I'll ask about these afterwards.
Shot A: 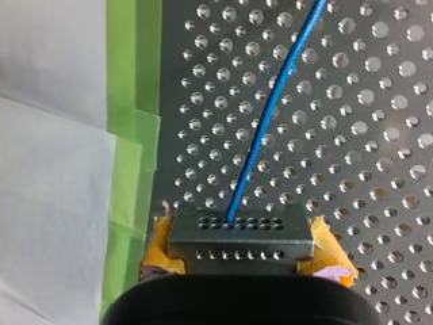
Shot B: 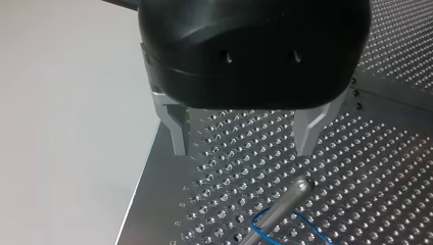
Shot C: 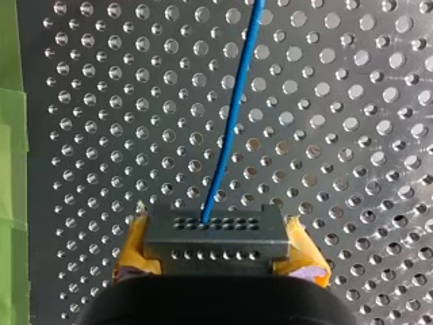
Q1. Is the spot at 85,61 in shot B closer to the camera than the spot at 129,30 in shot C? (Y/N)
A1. N

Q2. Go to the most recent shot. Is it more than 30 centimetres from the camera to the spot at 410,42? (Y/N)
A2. N

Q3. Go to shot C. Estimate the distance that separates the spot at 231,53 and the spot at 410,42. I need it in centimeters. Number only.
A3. 10.6

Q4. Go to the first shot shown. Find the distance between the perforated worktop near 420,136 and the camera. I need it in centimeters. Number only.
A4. 24.8

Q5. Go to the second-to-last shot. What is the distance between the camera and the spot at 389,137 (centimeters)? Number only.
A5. 47.1

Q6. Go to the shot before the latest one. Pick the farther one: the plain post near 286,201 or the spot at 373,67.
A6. spot at 373,67

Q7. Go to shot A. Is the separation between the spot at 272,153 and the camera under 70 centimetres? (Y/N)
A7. Y

